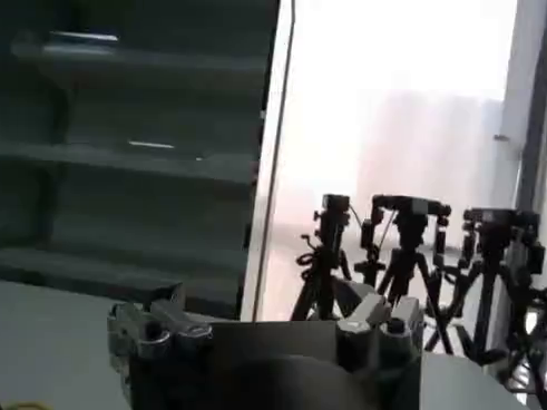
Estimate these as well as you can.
1. How much farther into the scene does the spot at [427, 164] lie than the tripods near [406, 256]?
(1) 2.3 ft
(2) 1.3 ft
(3) 0.8 ft
(4) 0.5 ft
2
2. the depth at the spot at [364, 202]?
(1) 1.2 ft
(2) 5.4 ft
(3) 11.3 ft
(4) 2.6 ft
2
3. How far from the camera would you say the spot at [48, 91] is?
(1) 2.7 ft
(2) 4.7 ft
2
4. Report the depth value at the spot at [342, 185].
(1) 5.4 ft
(2) 2.6 ft
(3) 11.0 ft
(4) 22.5 ft
1
5. Distance, the spot at [462, 96] to the tripods near [406, 256]?
(1) 1.6 ft
(2) 0.6 ft
(3) 1.0 ft
(4) 2.8 ft
4
6. Who's farther from the camera here, the spot at [462, 96] or the spot at [28, 174]?
(1) the spot at [28, 174]
(2) the spot at [462, 96]
2
7. Check whether the distance from the camera to the spot at [511, 33] is below 2 ft.
(1) Yes
(2) No
2
8. How far off is the spot at [364, 202] from the spot at [28, 174]?
(1) 2.4 ft
(2) 4.6 ft
2
